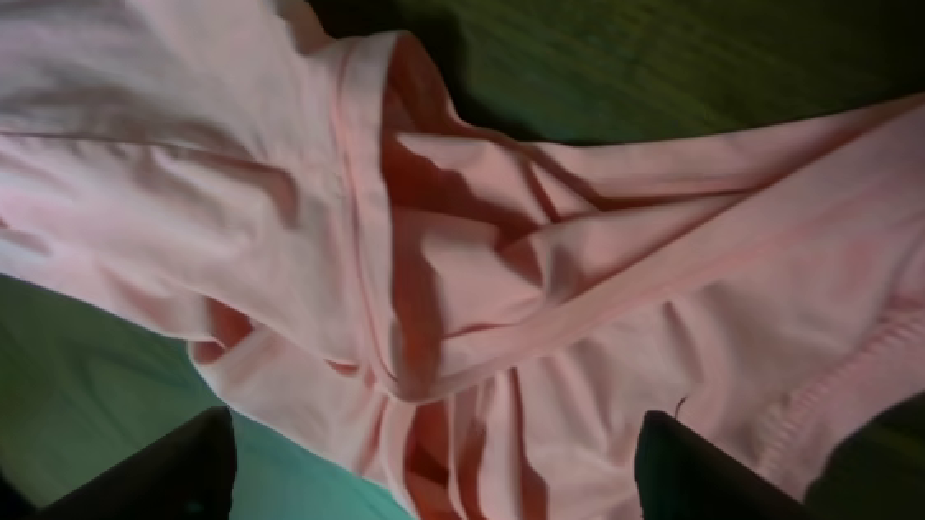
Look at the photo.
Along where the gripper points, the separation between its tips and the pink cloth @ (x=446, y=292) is 130 millimetres.
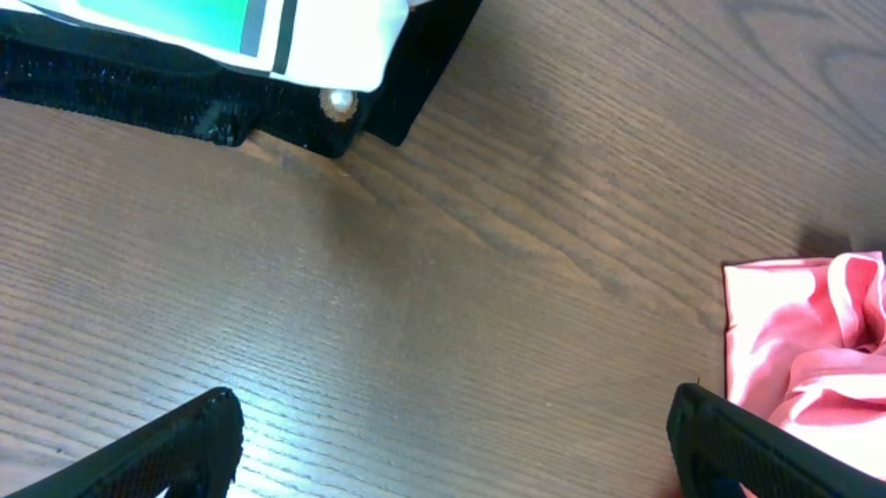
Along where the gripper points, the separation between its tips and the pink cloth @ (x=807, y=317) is 207 millimetres.
